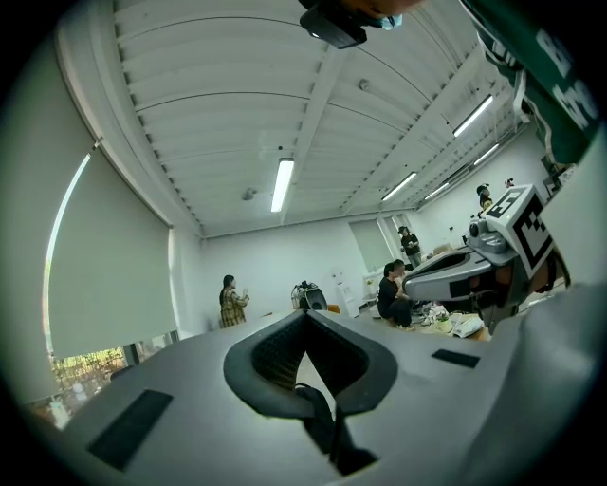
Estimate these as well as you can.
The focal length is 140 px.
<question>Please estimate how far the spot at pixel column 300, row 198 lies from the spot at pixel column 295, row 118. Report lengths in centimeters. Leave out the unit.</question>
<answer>211.4</answer>
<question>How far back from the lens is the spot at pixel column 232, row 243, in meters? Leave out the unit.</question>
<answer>3.664</answer>
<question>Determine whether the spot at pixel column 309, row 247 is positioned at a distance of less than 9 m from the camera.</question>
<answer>Yes</answer>
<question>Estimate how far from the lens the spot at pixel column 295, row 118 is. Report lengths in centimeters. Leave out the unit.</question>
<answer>164.8</answer>
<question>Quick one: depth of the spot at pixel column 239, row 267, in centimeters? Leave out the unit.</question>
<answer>347.2</answer>
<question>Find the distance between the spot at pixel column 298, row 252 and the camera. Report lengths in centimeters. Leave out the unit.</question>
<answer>415.4</answer>
